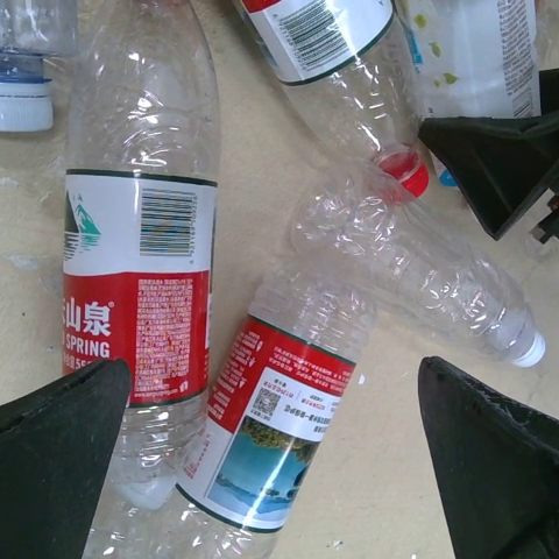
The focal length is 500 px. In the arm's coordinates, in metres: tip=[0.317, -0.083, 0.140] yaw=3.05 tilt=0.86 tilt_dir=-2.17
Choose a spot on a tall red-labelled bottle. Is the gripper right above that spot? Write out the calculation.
Tall red-labelled bottle: at (142, 144)
Where the gripper would land: (195, 325)
Offset right in the image ≈ -0.020 m
Offset up in the image ≈ 0.072 m
Image right, in the arm's axes = (cos(yaw), sin(yaw)) = (cos(3.05), sin(3.05)) = (-0.996, 0.091)
Image up, in the arm's axes = (-sin(yaw), cos(yaw)) = (-0.091, -0.996)
Move = offset right × image right + offset up × image up = -0.020 × (-0.996, 0.091) + 0.072 × (-0.091, -0.996) = (0.013, -0.074) m
Goal = tip + move = (0.317, -0.083) + (0.013, -0.074) = (0.330, -0.157) m
Length of the move = √(0.013² + (-0.074)²) = 0.075 m
Lined up (within 0.02 m)? 0.075 ≥ 0.02, so no
